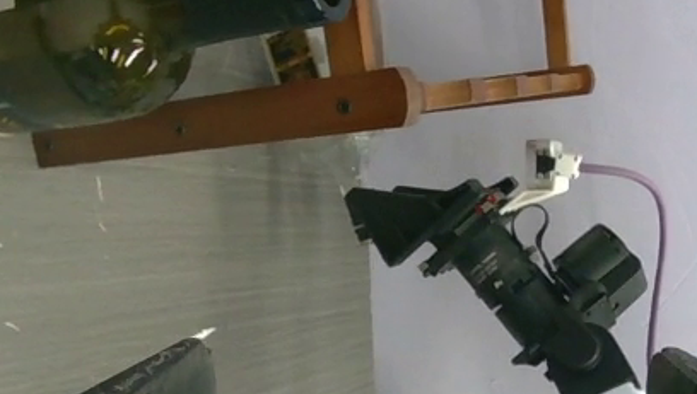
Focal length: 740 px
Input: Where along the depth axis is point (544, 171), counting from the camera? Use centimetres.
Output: roughly 58.9 centimetres
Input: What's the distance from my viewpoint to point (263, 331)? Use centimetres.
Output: roughly 68.7 centimetres
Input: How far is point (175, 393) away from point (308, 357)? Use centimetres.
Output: roughly 62.6 centimetres
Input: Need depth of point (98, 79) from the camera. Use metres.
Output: roughly 0.312 metres
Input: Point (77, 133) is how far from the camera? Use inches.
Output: roughly 19.0 inches
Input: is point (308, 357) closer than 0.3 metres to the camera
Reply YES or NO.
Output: NO
